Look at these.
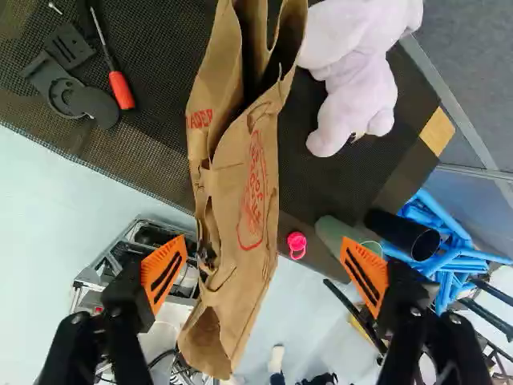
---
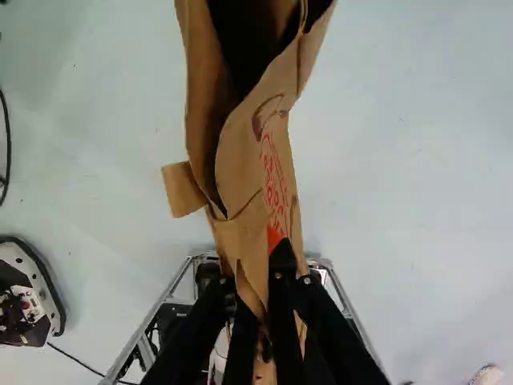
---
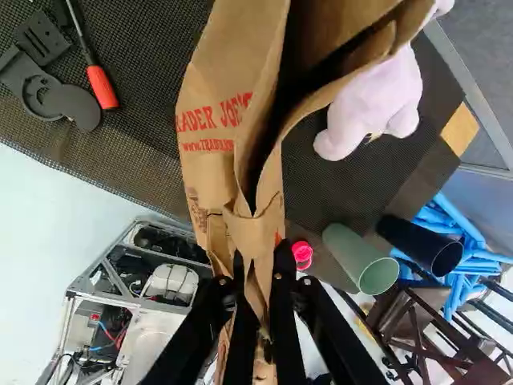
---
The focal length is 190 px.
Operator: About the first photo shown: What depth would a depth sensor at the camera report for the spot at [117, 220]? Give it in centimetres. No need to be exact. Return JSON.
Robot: {"result_cm": 103}
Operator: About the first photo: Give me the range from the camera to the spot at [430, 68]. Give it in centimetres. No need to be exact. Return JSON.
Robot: {"result_cm": 49}
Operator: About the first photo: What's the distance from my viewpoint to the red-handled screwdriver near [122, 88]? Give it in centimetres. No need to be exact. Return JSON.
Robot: {"result_cm": 35}
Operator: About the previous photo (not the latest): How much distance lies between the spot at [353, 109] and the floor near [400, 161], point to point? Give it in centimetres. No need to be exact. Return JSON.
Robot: {"result_cm": 26}
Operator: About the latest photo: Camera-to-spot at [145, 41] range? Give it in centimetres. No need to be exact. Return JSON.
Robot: {"result_cm": 31}
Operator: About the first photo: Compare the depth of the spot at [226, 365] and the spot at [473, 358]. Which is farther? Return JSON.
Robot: {"result": "spot at [226, 365]"}
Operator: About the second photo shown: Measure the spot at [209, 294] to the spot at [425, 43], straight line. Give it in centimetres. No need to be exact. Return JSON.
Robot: {"result_cm": 89}
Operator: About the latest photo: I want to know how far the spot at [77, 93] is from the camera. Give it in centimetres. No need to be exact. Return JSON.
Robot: {"result_cm": 30}
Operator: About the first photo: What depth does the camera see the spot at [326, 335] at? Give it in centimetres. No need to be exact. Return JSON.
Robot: {"result_cm": 178}
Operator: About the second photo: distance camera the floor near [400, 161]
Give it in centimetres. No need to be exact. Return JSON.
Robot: {"result_cm": 68}
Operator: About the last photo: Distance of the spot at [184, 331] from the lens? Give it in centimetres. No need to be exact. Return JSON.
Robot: {"result_cm": 9}
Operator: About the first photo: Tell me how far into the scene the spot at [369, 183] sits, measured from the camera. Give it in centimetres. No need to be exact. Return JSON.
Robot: {"result_cm": 57}
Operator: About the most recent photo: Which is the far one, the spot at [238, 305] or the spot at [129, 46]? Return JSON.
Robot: {"result": "spot at [129, 46]"}
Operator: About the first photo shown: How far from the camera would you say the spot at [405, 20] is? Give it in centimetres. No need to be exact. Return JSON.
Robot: {"result_cm": 29}
